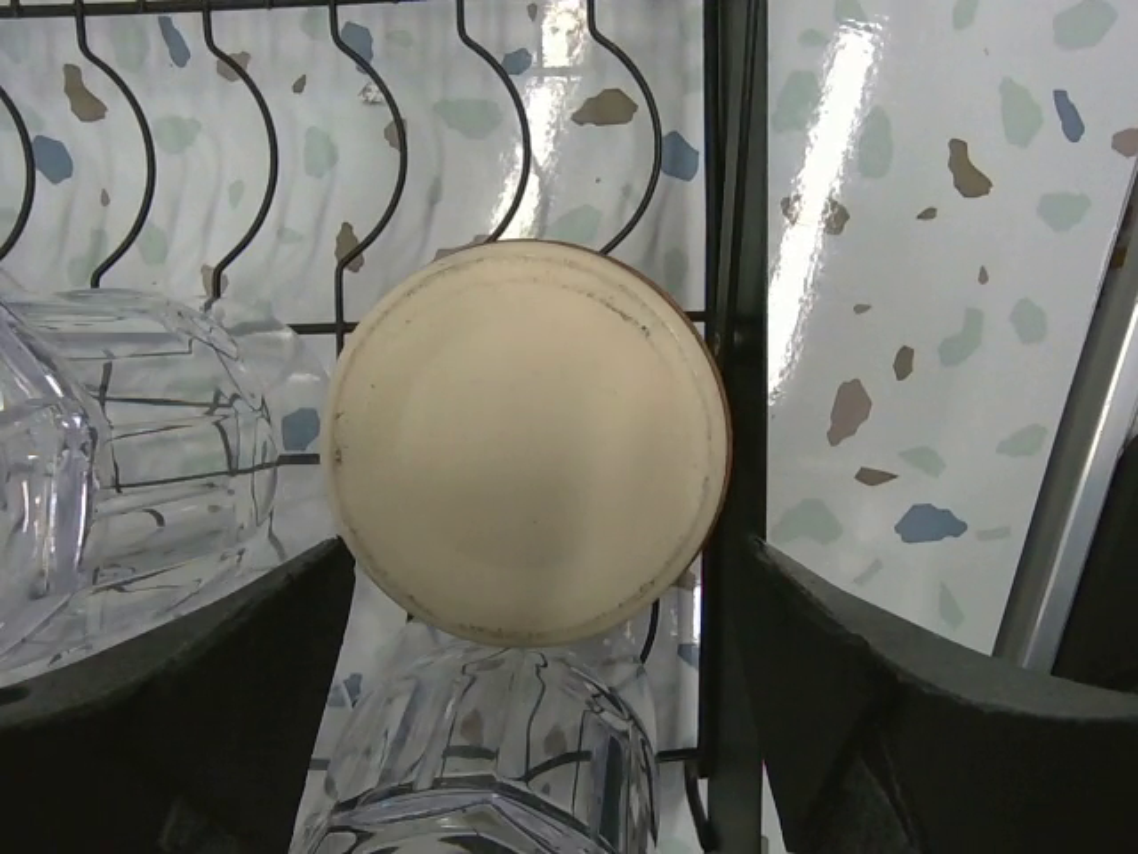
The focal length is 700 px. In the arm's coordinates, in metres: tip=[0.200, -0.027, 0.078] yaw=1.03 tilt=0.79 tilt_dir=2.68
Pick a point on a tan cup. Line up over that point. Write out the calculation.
Tan cup: pixel (528, 442)
Where the gripper would land: (542, 547)
Error right in the picture ≈ 0.003 m
Error up in the picture ≈ 0.025 m
Picture right, in the arm's axes = (cos(yaw), sin(yaw)) = (cos(1.03), sin(1.03)) = (0.515, 0.857)
Picture up, in the arm's axes = (-sin(yaw), cos(yaw)) = (-0.857, 0.515)
Move = error right · picture right + error up · picture up = 0.003 · (0.515, 0.857) + 0.025 · (-0.857, 0.515) = (-0.020, 0.015) m
New position = tip + move = (0.200, -0.027) + (-0.020, 0.015) = (0.180, -0.012) m
Distance to move = √((-0.020)² + 0.015²) = 0.025 m
Already lined up (within 0.02 m)? 0.025 ≥ 0.02, so no
